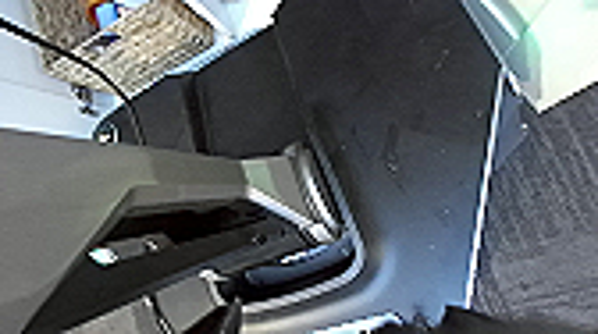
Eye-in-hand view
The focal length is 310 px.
In terms of depth, which comes first from the camera: the surface at (581, 76) or the surface at (240, 200)?

the surface at (240, 200)

How far away from the viewer does the surface at (40, 264) sit? Round it. Write numbers in words.

four inches

Tell me: the surface at (379, 218) or the surface at (137, 161), which is nearer the camera?

the surface at (137, 161)

